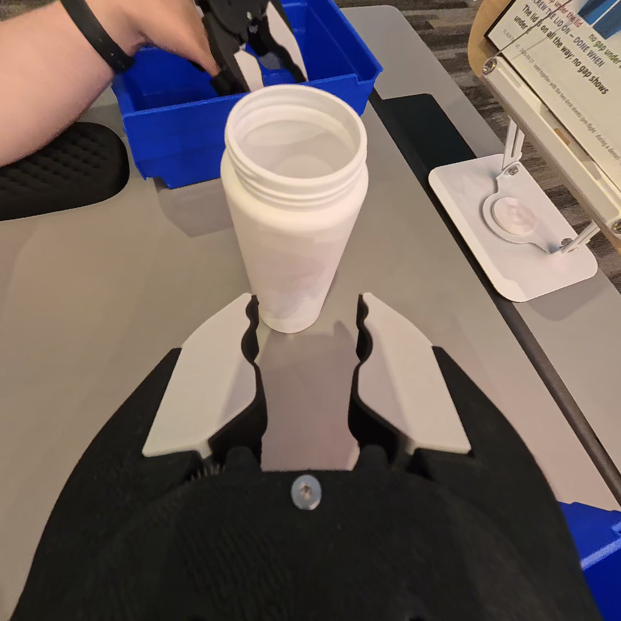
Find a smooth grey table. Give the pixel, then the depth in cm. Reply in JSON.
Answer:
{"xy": [101, 302], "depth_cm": 28.0}

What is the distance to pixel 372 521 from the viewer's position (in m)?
0.046

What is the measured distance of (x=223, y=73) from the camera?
27.7 centimetres

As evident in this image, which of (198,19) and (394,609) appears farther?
(198,19)

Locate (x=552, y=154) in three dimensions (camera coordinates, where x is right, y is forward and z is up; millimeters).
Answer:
(204, 219, 131)

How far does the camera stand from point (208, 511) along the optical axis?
0.048 meters

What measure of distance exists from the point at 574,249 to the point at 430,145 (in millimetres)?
248

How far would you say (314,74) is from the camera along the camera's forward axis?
1.348ft

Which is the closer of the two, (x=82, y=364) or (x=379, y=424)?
(x=379, y=424)

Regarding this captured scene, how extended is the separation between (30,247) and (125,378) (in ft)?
0.641

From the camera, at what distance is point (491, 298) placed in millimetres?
326

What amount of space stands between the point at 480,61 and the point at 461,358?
31.3 centimetres

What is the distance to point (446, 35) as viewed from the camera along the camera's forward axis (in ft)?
6.375

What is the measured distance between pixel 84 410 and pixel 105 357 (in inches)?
1.98

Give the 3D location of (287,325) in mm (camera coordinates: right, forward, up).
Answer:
(-24, 262, -15)

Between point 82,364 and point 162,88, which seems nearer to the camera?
point 82,364

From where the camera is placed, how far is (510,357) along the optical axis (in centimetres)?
30.1

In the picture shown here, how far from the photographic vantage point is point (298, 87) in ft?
0.393

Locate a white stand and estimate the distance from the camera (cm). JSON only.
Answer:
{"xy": [514, 232], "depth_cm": 35.1}

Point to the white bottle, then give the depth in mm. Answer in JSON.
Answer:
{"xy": [292, 228], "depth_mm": 118}

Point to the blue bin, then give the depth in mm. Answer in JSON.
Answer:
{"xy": [184, 139], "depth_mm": 280}
